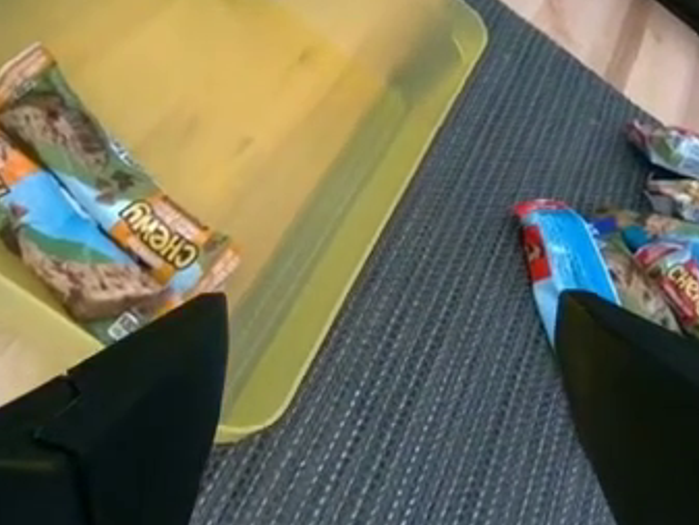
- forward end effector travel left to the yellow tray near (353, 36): 308 millimeters
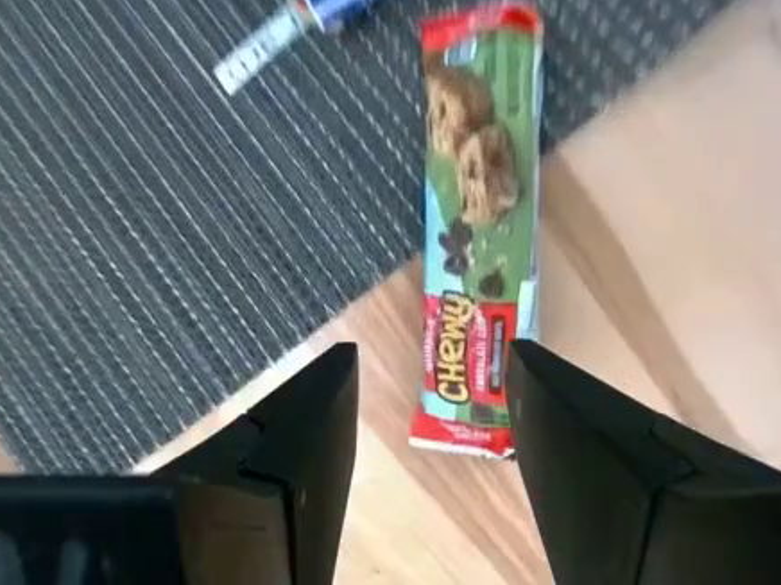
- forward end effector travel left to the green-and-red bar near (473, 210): 75 millimeters
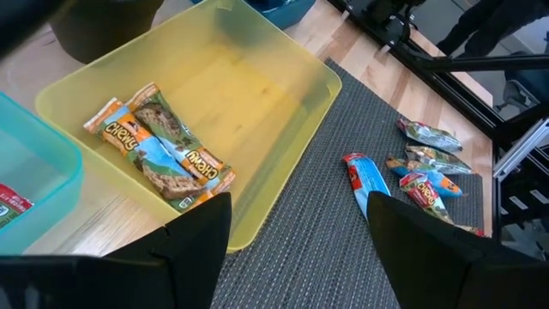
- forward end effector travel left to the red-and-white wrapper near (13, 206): 81 millimeters
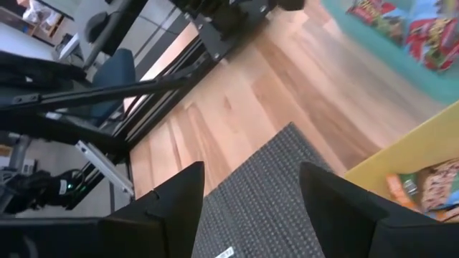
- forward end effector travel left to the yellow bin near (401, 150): 68 millimeters
